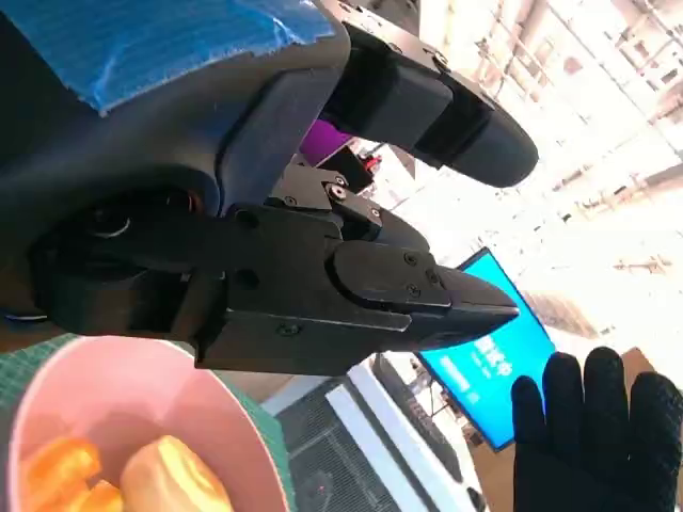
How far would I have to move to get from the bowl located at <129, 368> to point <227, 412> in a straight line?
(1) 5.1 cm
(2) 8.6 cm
2
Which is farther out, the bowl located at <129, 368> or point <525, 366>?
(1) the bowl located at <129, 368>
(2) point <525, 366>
2
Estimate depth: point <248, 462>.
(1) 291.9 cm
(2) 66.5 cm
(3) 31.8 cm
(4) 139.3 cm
3
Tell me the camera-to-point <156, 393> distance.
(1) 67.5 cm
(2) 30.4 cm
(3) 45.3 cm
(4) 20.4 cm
2
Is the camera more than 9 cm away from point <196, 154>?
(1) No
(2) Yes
1
